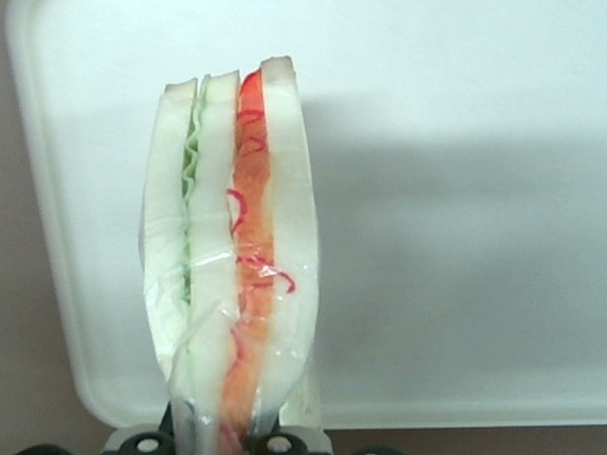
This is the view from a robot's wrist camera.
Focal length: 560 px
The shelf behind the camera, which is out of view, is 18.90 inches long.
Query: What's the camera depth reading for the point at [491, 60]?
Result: 28.1 centimetres.
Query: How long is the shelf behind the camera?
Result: The shelf behind the camera is 18.90 inches long.
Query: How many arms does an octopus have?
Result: Eight arms
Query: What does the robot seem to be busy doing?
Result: Picking or placing a food item
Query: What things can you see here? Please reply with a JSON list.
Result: ["wrapped sandwich", "white tray", "gripper"]
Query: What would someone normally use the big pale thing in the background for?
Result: Holding or carrying items
